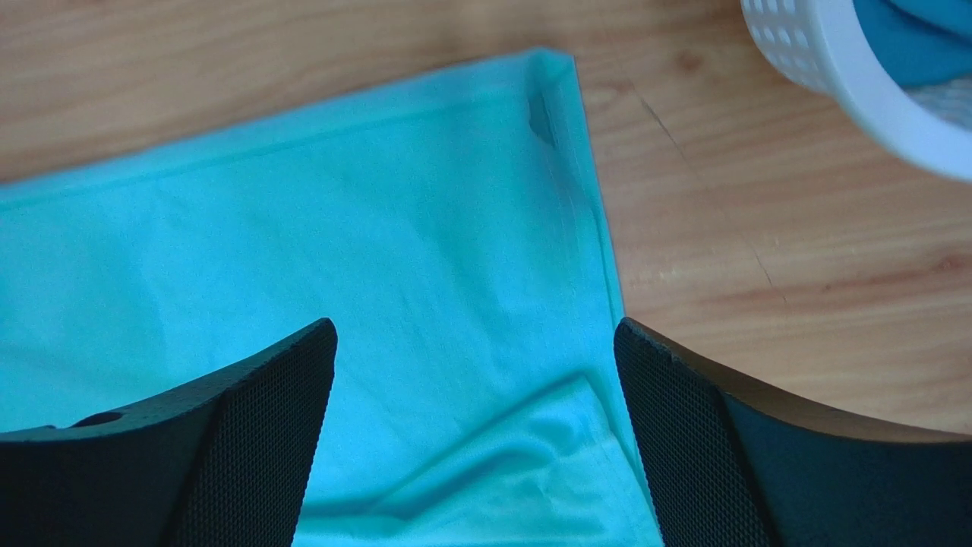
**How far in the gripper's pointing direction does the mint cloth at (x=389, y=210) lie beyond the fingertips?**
8.3 cm ahead.

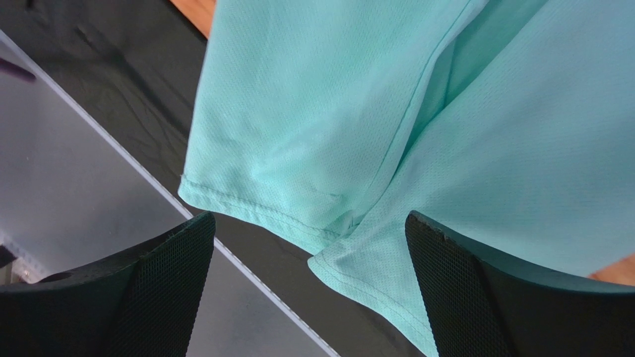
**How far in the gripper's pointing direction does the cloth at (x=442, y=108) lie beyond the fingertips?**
2.7 cm ahead.

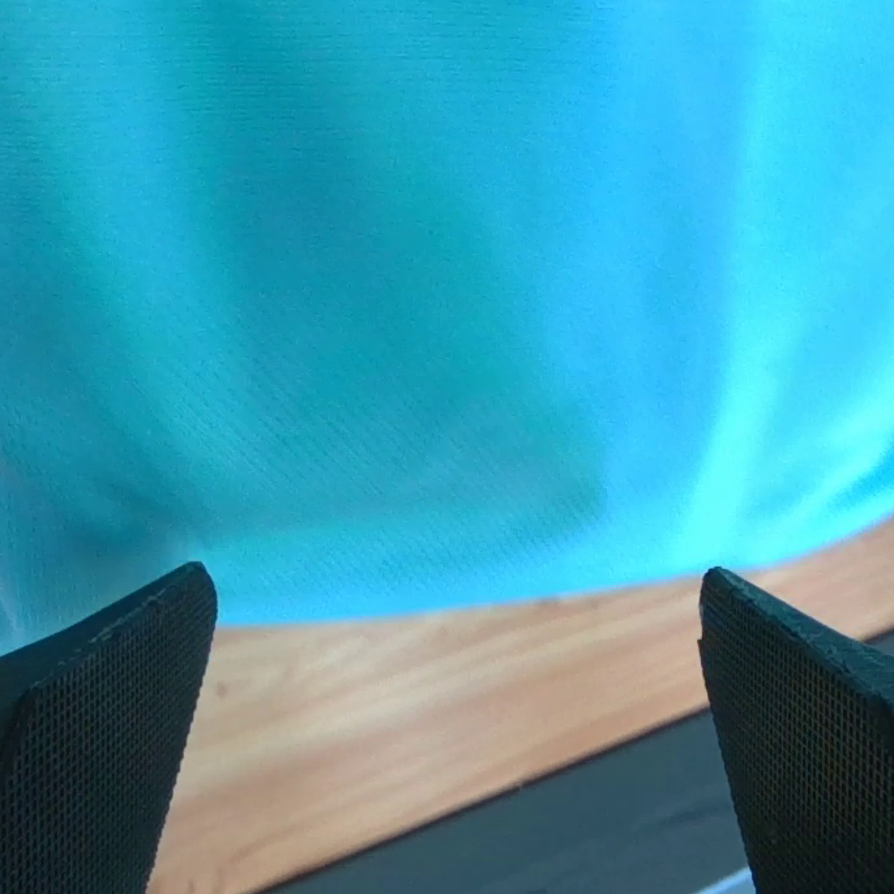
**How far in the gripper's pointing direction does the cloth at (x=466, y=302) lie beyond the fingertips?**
4.5 cm ahead.

